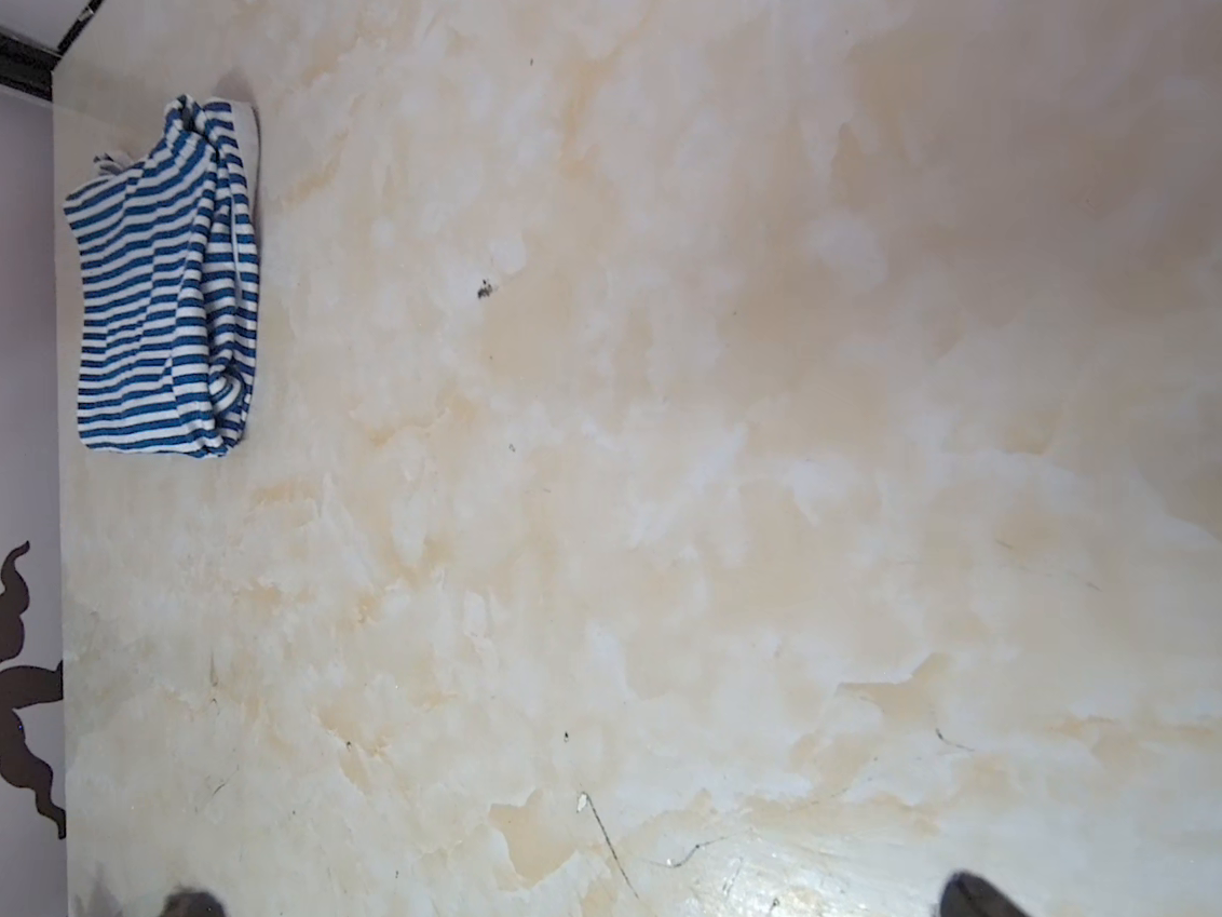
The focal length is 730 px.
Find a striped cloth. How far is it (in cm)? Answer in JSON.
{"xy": [161, 218], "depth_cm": 43.3}
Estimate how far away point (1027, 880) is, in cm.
16.7
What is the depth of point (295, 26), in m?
0.372
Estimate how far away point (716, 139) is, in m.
0.217
